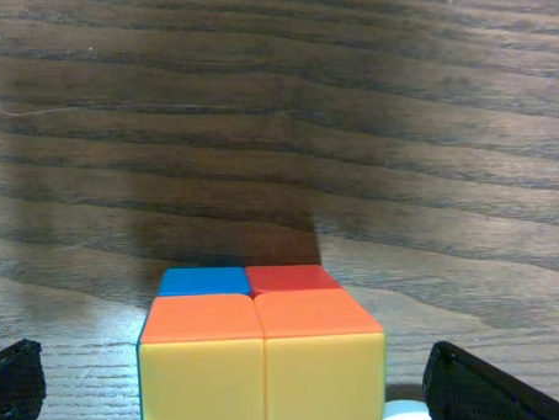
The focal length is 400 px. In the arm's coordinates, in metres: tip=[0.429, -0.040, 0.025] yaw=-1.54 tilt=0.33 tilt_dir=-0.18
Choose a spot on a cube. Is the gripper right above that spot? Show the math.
Cube: pixel (260, 357)
Going straight down, the gripper lands at: (225, 363)
Error right in the image: about 0.006 m
Error up in the image: about 0.010 m
Image right, in the arm's axes = (cos(yaw), sin(yaw)) = (cos(-1.54), sin(-1.54)) = (0.031, -1.000)
Image up, in the arm's axes = (-sin(yaw), cos(yaw)) = (1.000, 0.031)
Move = error right * image right + error up * image up = 0.006 * (0.031, -1.000) + 0.010 * (1.000, 0.031) = (0.010, -0.006) m
Target = tip + move = (0.429, -0.040) + (0.010, -0.006) = (0.439, -0.046) m
Length of the move = sqrt(0.010^2 + (-0.006)^2) = 0.012 m
Lined up (within 0.02 m)? 0.012 < 0.02, so yes
